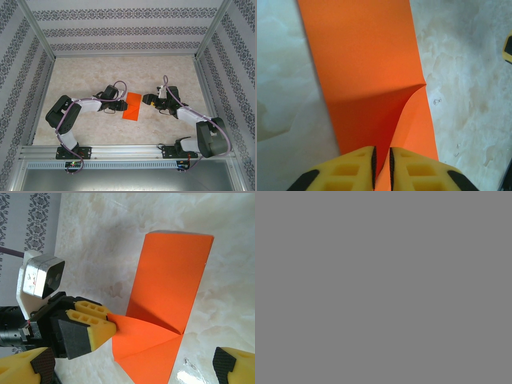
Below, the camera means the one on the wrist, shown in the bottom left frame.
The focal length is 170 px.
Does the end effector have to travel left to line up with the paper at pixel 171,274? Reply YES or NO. NO
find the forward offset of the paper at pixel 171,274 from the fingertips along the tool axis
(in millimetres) 112
